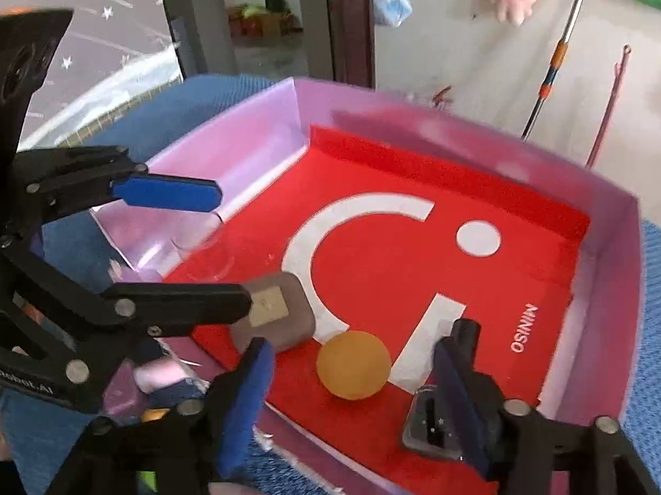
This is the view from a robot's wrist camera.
Operator: Which way, up or down in the image, would the orange disc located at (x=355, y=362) have to slide to end up at the pink tray located at (x=244, y=147)?
Robot: up
Operator: With the pink tray located at (x=244, y=147) as reference, answer right or left: where is the orange disc in the image?
Robot: right
Operator: Is the pink tray located at (x=244, y=147) a place that the orange disc reaches by moving closer to the camera or farther from the camera?
Robot: farther
Operator: Is the orange disc under 0.05 m across? True or false?
Robot: true
